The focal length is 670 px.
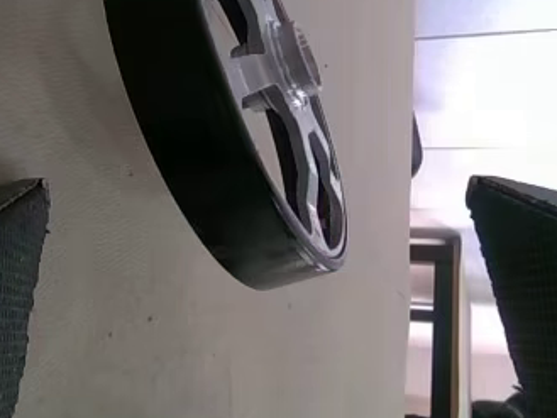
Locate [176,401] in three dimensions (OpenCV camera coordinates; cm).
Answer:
(-2.3, 4.3, 15.4)

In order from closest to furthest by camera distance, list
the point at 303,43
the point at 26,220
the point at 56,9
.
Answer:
the point at 26,220 < the point at 56,9 < the point at 303,43

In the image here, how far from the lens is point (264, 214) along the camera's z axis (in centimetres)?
11.3

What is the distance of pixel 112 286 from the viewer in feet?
0.405

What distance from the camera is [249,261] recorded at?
4.85 inches

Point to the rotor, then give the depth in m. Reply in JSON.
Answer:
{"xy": [227, 87], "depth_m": 0.102}

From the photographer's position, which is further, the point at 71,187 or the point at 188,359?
the point at 188,359

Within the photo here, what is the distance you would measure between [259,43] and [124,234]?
0.157 feet

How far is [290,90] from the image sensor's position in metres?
0.143

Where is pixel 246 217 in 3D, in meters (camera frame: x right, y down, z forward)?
(-0.006, 0.001, 0.114)

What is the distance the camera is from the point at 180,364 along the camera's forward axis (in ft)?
0.507

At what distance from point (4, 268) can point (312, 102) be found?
0.094 m

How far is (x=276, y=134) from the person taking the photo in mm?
147

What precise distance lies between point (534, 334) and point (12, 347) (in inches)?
2.59

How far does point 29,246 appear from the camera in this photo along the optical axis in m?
0.088

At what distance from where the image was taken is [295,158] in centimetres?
15.5

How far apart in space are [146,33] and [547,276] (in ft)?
0.215
